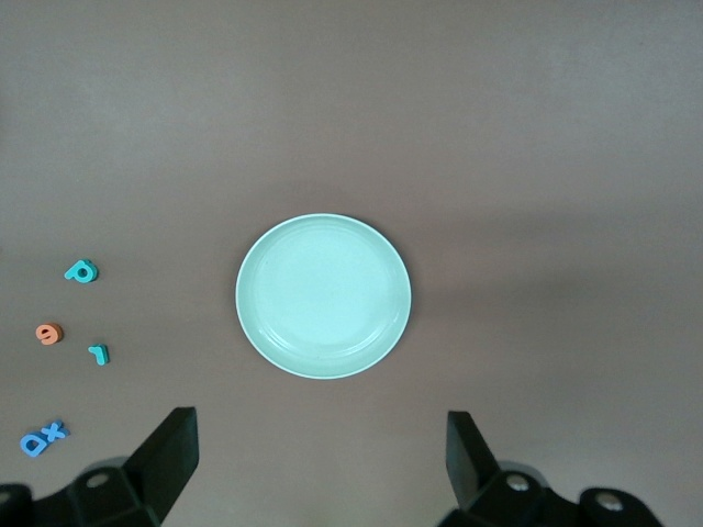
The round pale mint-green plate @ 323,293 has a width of 197 millimeters.
